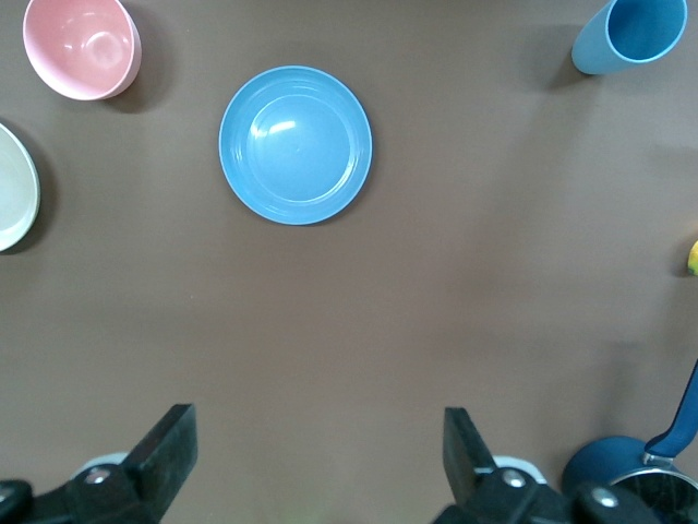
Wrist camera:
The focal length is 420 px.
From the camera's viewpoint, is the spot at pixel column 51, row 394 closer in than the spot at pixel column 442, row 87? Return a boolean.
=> False
